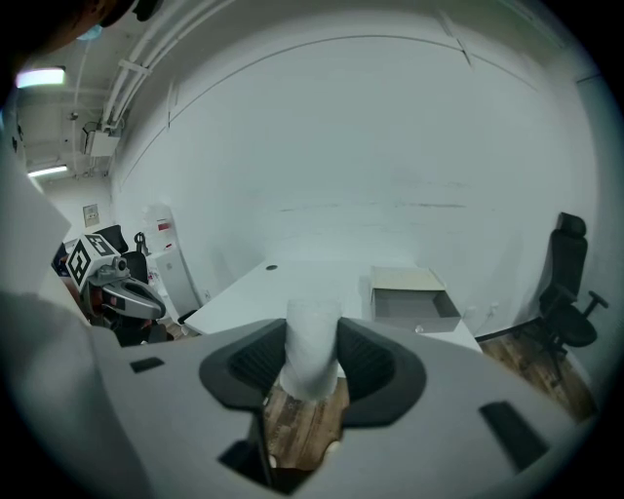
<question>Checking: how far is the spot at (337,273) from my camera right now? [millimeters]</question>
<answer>648mm.</answer>
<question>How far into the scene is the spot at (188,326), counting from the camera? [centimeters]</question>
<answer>36.3cm.</answer>
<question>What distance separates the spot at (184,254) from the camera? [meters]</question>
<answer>1.106m.</answer>
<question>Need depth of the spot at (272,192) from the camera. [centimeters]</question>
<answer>75.0cm.</answer>
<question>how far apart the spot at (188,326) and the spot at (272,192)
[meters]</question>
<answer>0.701m.</answer>
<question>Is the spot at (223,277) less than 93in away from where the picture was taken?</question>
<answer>Yep.</answer>
